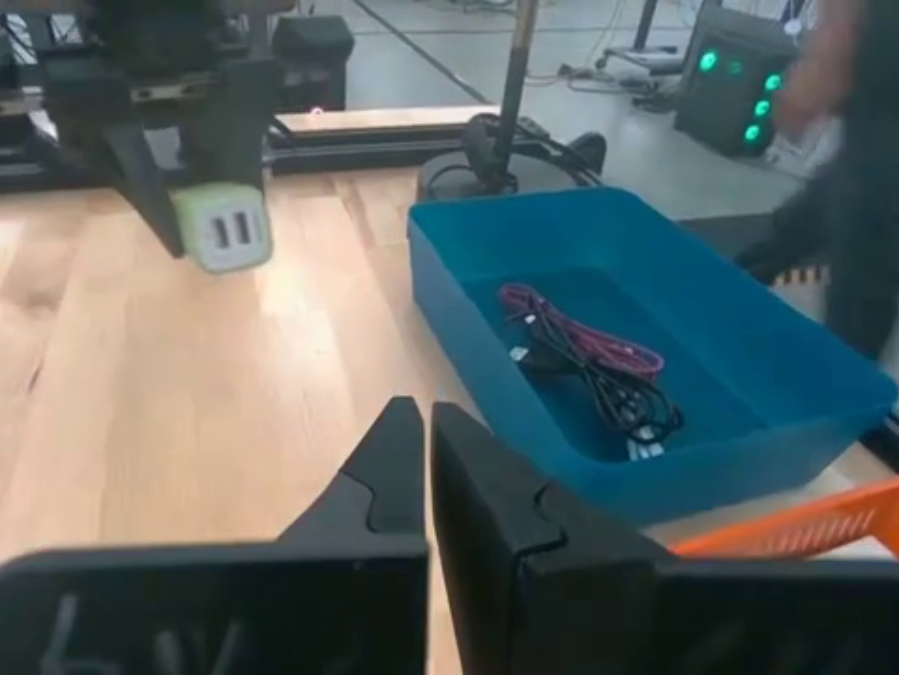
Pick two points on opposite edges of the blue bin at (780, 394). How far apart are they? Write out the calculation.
Physical size ≈ 29.1 cm
Edges: (414, 208), (801, 482)
Size in pixels = √((801 − 414)² + (482 − 208)²) = 474 px
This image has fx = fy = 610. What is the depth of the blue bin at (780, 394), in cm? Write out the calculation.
Distance from the camera = focal length × physical size ÷ size in pixels = 610 × 29.1 ÷ 474 = 37.4 cm
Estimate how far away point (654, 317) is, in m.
0.454
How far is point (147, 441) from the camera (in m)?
0.344
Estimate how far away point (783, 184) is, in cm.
292.8
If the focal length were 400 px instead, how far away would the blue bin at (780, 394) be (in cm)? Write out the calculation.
Distance from the camera = focal length × physical size ÷ size in pixels = 400 × 29.1 ÷ 474 = 24.6 cm
